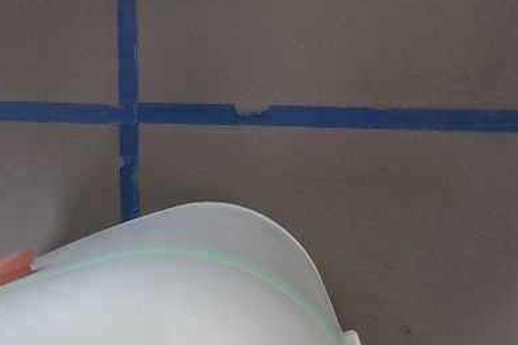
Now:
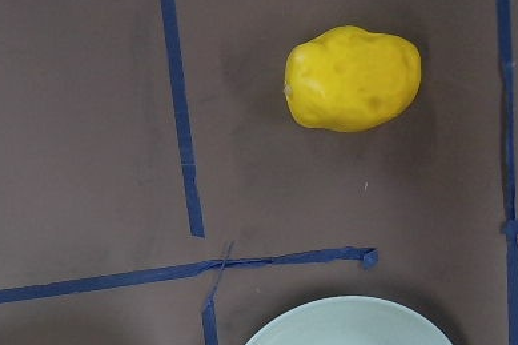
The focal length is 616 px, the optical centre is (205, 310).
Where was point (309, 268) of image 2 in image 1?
out of view
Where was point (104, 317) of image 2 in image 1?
[460, 177]
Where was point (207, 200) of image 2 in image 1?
out of view
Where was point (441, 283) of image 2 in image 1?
out of view
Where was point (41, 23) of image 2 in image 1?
out of view
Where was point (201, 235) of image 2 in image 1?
out of view
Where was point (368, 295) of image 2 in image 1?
out of view
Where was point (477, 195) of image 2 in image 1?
out of view
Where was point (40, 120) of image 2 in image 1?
out of view
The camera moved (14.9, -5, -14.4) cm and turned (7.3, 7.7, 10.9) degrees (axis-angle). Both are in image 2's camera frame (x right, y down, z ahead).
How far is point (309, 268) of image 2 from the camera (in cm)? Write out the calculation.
In image 1: out of view, so can't triangulate
Estimated depth ≈ 46.8 cm
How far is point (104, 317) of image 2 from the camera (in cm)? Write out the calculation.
In image 1: (460, 177)
Lens distortion: small
Corrected for the turn = (460, 177) rotated by (-7.3, -7.7, -10.9) degrees = (343, 226)
Disparity in x = 343 − 104 = 239 px
Pixels from centre = 343 − 205 = 138 px
Depth = (focal length × move right − pixels from centre × move ahead) ÷ disparity = (616 × 14.9 − 138 × (-14.4)) ÷ 239 = (9178.4 − (-1987.2)) ÷ 239 = 11165.6 ÷ 239 = 46.7 cm
